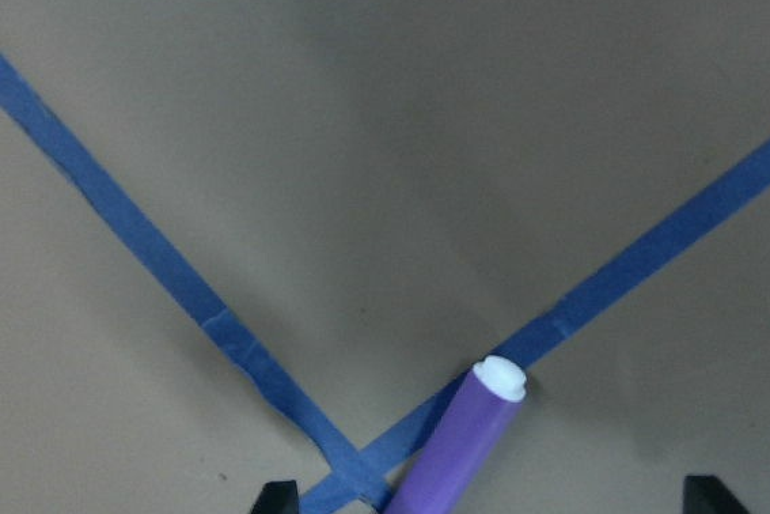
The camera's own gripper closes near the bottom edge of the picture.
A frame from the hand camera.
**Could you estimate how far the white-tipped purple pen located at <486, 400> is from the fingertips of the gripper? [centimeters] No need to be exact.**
The fingertips are 2cm from the white-tipped purple pen located at <486, 400>.

